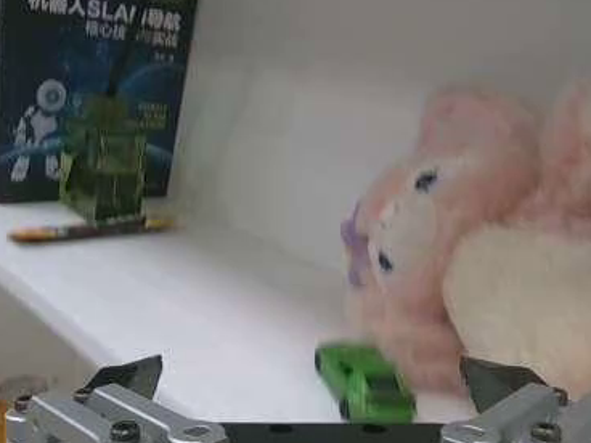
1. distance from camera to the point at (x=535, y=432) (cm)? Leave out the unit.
13.5
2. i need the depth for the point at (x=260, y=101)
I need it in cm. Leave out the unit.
59.9
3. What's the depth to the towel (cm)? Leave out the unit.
Not in the image
